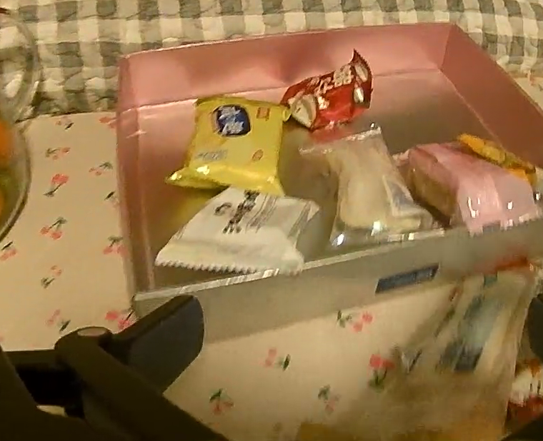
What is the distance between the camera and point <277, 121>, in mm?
approximately 324 mm

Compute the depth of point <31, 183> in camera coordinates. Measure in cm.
approximately 32 cm

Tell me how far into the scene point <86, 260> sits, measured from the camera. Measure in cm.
approximately 28 cm

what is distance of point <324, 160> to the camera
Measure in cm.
approximately 31 cm

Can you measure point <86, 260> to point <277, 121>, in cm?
approximately 14 cm

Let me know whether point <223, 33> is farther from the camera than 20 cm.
yes

